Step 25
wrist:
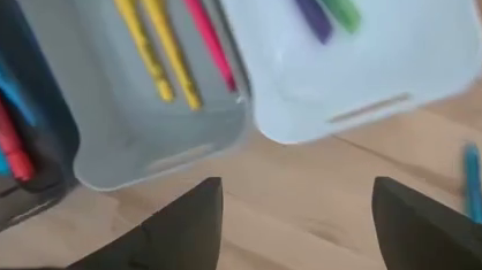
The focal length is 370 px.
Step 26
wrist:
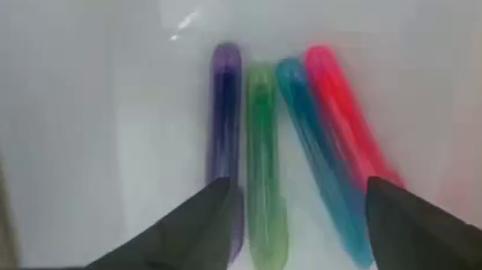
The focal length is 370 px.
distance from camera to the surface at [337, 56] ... 12.2 cm
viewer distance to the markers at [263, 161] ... 13.3 cm
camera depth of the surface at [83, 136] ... 14.0 cm
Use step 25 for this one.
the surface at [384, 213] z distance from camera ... 9.6 cm
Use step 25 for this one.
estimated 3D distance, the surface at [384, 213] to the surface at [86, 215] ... 35.0 cm
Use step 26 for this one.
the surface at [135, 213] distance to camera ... 15.1 cm
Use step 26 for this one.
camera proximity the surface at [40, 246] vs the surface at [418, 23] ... the surface at [418, 23]
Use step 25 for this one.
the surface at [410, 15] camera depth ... 26.6 cm
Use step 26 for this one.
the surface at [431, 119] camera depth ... 12.8 cm
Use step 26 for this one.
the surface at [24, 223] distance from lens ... 15.8 cm
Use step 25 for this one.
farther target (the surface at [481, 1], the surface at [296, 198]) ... the surface at [296, 198]
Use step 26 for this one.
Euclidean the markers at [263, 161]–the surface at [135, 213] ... 5.7 cm
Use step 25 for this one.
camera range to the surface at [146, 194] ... 36.1 cm
